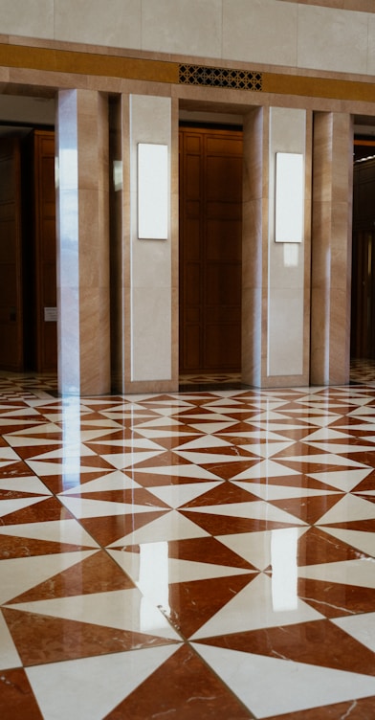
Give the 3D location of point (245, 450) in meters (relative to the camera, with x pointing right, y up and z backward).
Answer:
(0.38, -0.59, -5.00)

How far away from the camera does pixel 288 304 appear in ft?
29.4

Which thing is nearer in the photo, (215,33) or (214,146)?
(215,33)

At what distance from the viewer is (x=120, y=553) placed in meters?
2.88

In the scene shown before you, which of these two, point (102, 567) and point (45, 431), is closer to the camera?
point (102, 567)

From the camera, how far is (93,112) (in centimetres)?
799

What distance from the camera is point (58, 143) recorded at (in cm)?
813

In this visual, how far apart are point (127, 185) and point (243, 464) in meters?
4.55

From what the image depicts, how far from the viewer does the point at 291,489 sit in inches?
154

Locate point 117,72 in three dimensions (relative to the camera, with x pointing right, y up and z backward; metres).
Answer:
(-0.74, 3.01, -7.99)

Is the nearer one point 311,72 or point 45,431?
point 45,431

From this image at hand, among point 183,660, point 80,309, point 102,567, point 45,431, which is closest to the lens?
point 183,660

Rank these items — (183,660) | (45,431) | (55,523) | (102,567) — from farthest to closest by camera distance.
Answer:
(45,431), (55,523), (102,567), (183,660)

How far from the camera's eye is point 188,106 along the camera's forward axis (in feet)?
28.3

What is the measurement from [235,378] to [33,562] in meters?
7.65

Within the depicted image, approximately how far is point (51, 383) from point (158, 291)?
2.18 meters

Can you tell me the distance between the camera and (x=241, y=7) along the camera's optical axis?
833 centimetres

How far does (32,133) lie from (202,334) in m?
3.84

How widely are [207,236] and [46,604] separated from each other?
9.29m

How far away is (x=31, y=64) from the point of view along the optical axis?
769 cm

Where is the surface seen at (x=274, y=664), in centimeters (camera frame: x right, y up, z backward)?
(22, -79, -197)

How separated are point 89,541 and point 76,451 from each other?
6.34ft

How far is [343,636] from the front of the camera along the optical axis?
215 centimetres
